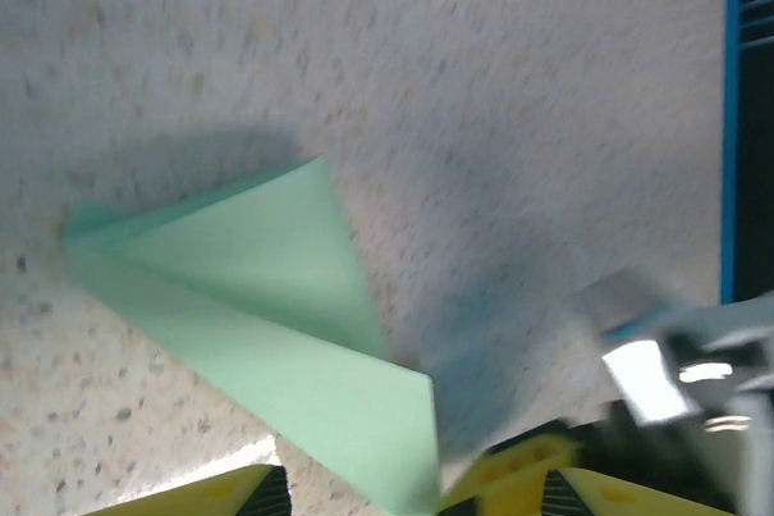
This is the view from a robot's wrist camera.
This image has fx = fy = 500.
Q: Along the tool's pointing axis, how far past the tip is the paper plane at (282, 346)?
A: 81 millimetres
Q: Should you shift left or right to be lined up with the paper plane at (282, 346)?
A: left
